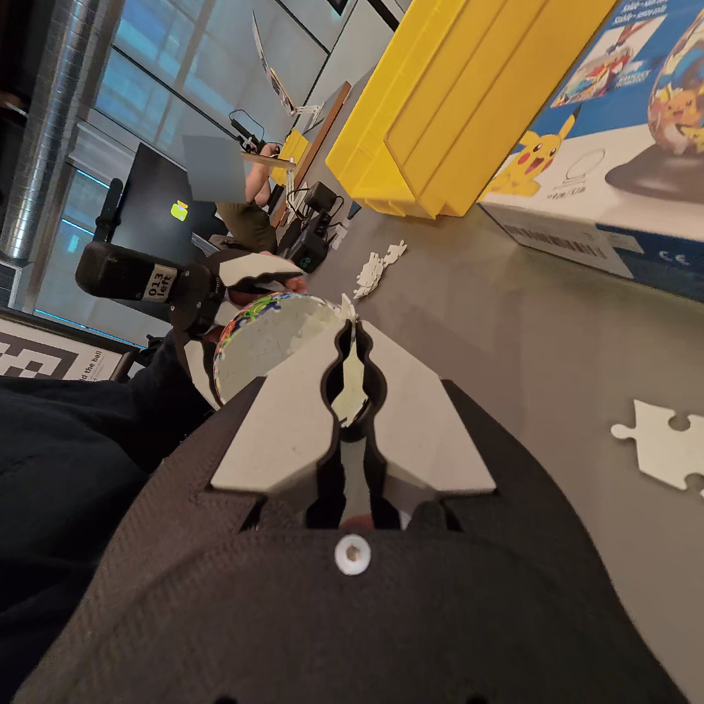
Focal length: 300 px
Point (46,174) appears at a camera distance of 3.311m.
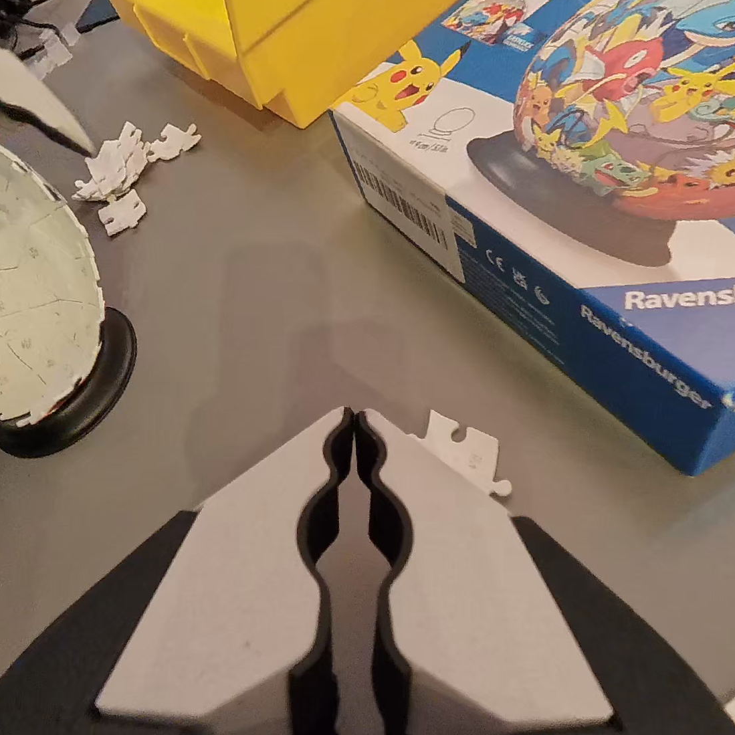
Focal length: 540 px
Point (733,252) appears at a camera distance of 0.147m.
